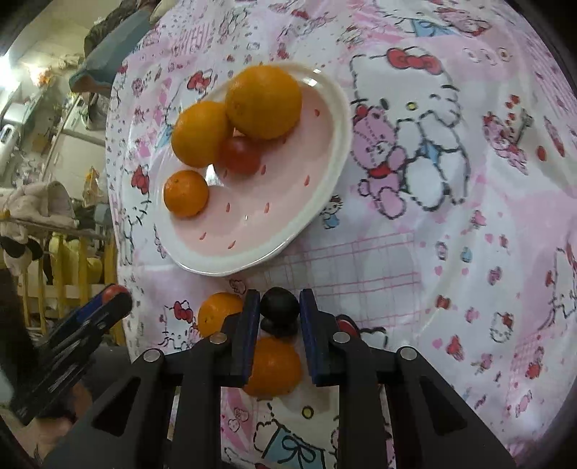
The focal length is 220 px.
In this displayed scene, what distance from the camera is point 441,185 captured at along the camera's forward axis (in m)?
0.10

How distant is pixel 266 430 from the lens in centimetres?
12.2

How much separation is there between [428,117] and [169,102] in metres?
0.34

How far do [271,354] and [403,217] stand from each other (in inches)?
4.35

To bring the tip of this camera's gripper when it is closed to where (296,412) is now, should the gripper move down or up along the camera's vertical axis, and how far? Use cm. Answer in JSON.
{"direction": "down", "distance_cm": 8.1}

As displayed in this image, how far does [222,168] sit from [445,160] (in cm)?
18.3

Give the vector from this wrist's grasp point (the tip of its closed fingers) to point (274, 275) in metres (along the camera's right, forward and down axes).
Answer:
(-0.005, 0.024, -0.012)

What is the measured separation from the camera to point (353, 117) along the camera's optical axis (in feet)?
0.44

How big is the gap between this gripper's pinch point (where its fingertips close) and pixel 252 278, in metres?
0.04

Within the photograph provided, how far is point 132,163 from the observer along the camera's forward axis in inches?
10.09

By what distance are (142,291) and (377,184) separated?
10.29 inches

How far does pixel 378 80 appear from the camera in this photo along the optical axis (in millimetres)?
119

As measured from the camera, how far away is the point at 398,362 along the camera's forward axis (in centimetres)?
6.1

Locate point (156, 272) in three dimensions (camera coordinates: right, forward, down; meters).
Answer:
(-0.135, 0.216, 0.035)

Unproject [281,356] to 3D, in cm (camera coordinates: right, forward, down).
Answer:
(0.1, 12.0, 6.9)

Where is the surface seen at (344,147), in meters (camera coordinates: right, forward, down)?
(0.037, 0.114, -0.053)

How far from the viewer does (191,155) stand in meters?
0.17

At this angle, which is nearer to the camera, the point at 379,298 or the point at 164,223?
the point at 379,298

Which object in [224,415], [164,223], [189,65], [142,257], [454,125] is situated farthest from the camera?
[189,65]

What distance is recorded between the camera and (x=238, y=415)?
13.8cm

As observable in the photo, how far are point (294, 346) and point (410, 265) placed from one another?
8.8cm

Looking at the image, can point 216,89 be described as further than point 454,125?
Yes

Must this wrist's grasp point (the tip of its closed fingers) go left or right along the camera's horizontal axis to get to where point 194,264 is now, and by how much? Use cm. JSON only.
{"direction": "left", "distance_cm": 6.5}

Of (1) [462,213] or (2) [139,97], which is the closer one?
(1) [462,213]

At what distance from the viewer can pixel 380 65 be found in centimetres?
11.7

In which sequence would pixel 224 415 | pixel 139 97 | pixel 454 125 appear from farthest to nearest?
1. pixel 139 97
2. pixel 224 415
3. pixel 454 125

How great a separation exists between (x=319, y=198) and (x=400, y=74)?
0.12 m
